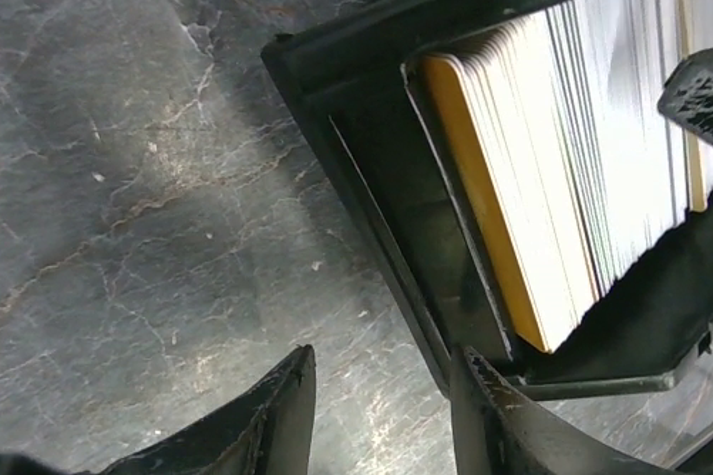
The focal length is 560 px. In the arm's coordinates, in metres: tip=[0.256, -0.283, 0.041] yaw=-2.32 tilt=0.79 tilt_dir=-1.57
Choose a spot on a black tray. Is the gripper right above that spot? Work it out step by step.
Black tray: at (353, 94)
Where the gripper would land: (320, 323)
Offset right in the picture ≈ -0.012 m (as if seen from straight overhead; perspective puts the point's pixel right of the landing spot)
Offset up in the picture ≈ 0.068 m
Picture right, in the arm's axes = (cos(yaw), sin(yaw)) = (cos(-2.32), sin(-2.32)) = (-0.681, -0.732)
Picture up, in the arm's axes = (-sin(yaw), cos(yaw)) = (0.732, -0.681)
Move = offset right × picture right + offset up × picture up = -0.012 × (-0.681, -0.732) + 0.068 × (0.732, -0.681) = (0.058, -0.038) m
Target = tip + move = (0.256, -0.283) + (0.058, -0.038) = (0.314, -0.321) m
Distance to move = √(0.058² + (-0.038)²) = 0.069 m
Lined up (within 0.02 m)? 0.069 ≥ 0.02, so no
